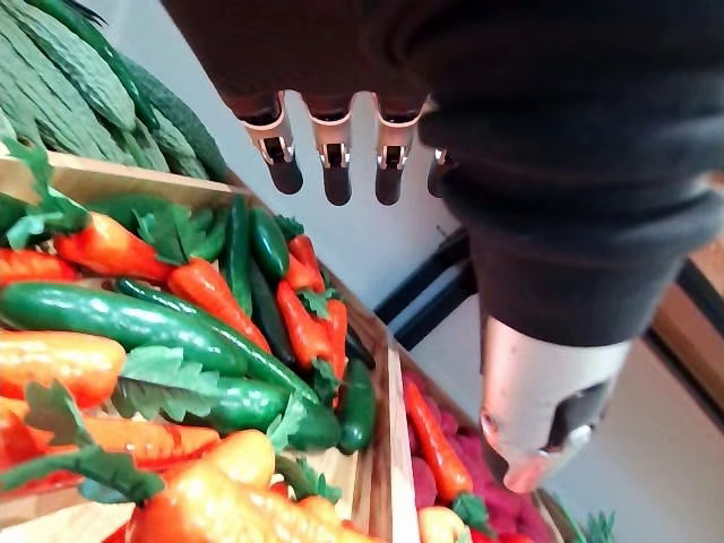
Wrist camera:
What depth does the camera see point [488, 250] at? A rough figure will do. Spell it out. seven centimetres
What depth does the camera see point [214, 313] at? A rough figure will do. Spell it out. thirty-one centimetres
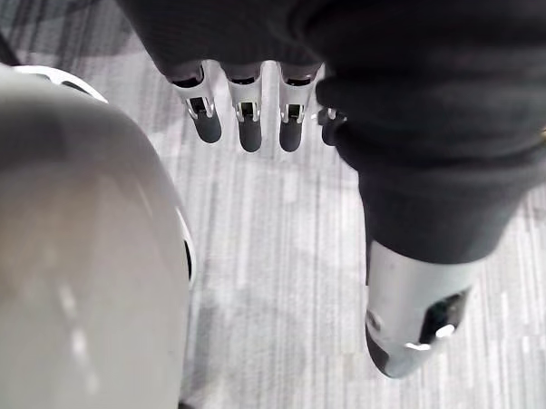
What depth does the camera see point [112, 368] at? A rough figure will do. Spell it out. sixteen centimetres
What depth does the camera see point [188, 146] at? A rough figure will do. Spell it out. fifty-six centimetres
